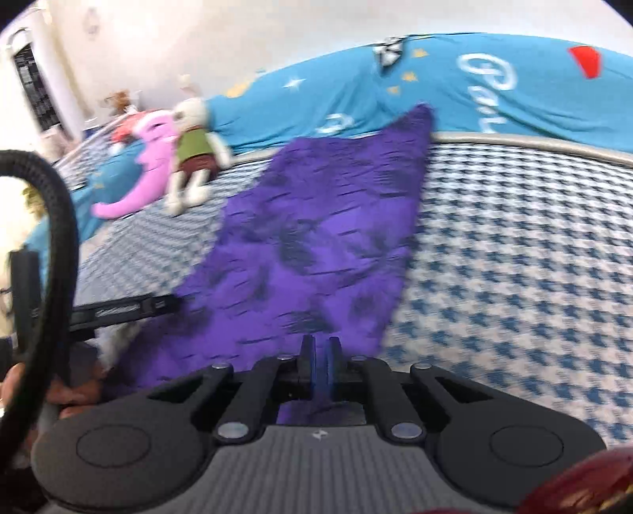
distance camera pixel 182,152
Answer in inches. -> Pixel 182,152 has a depth from the camera of 23.1 in.
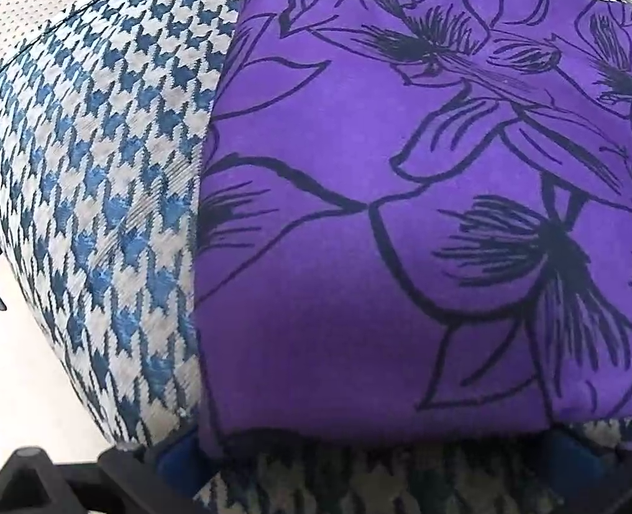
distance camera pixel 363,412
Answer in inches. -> Pixel 363,412 has a depth from the camera of 4.2 in.
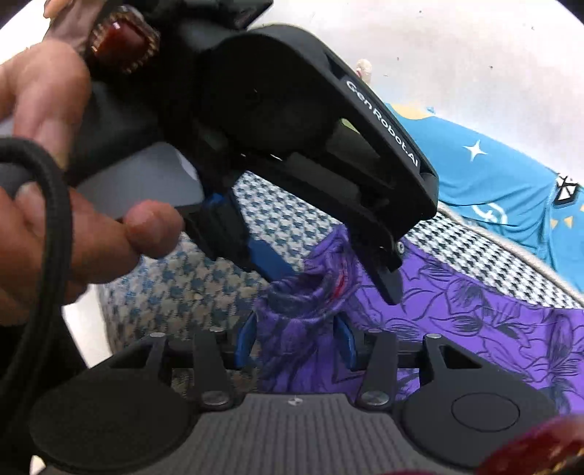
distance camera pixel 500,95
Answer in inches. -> Pixel 500,95 has a depth from the camera of 15.6 in.
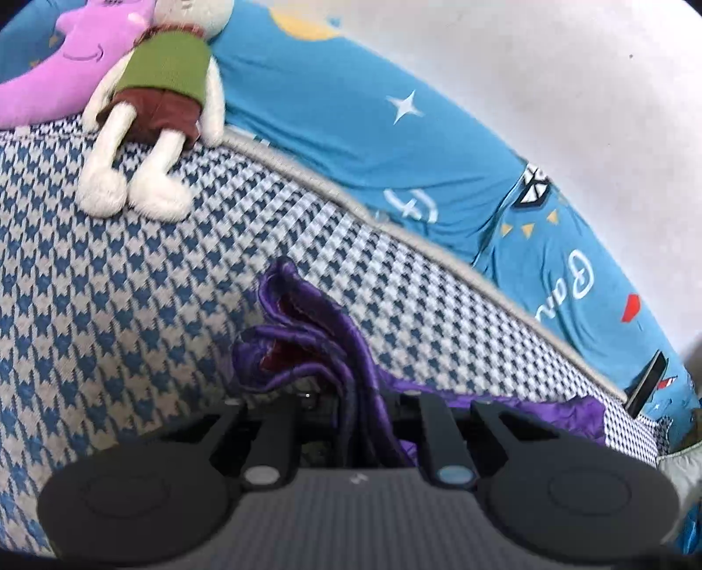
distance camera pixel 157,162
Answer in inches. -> Pixel 157,162 has a depth from the camera of 8.8 in.
